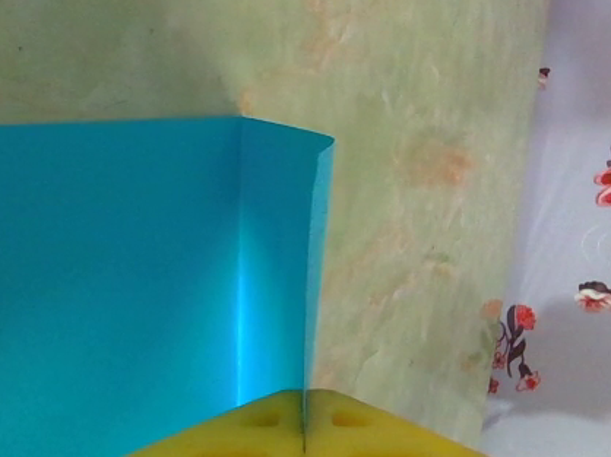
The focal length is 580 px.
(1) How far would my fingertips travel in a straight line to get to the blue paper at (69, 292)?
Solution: Approximately 5.3 cm
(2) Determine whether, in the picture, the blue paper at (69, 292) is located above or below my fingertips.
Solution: Above
